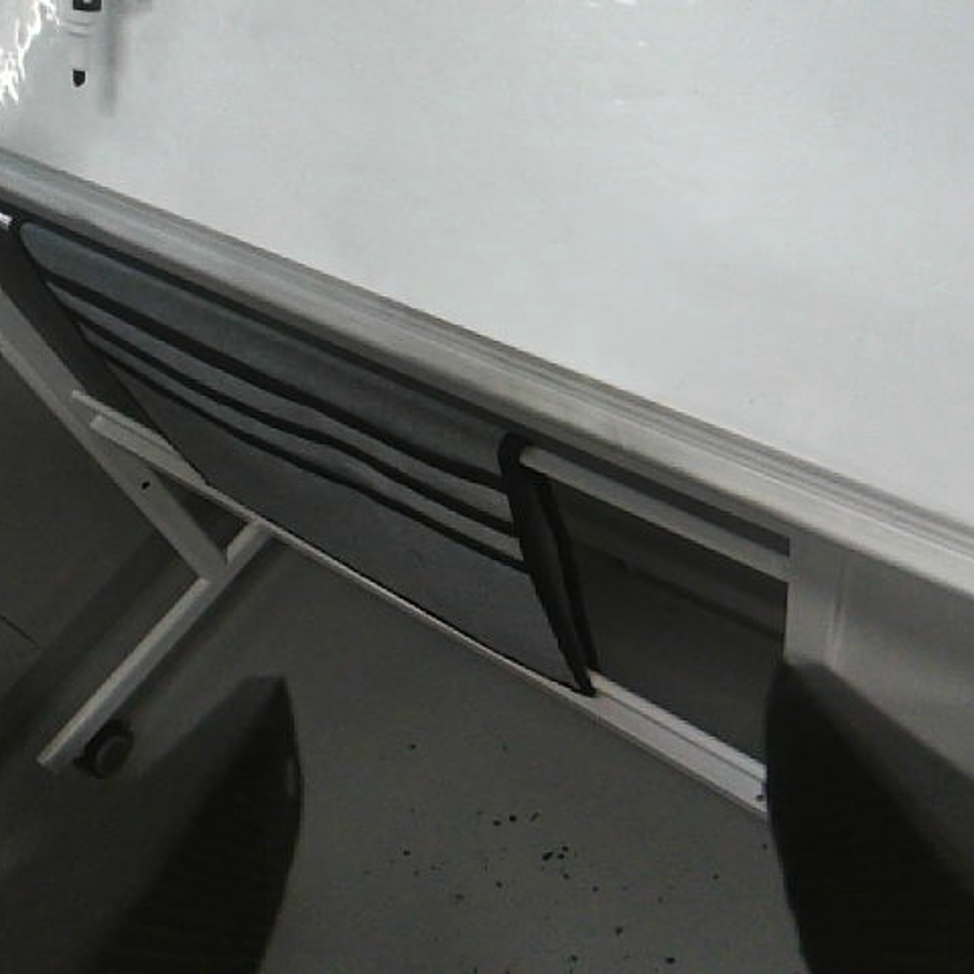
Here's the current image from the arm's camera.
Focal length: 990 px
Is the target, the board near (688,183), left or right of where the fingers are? right
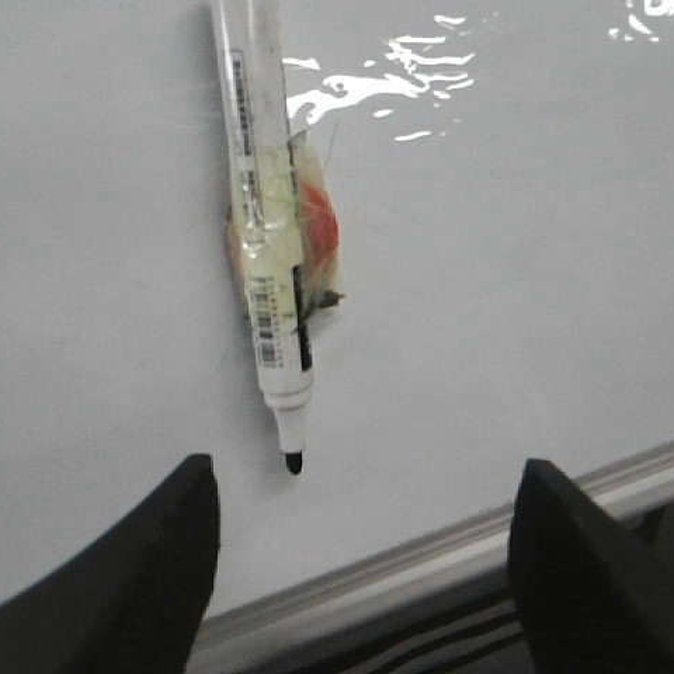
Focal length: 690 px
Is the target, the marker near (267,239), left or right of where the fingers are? left
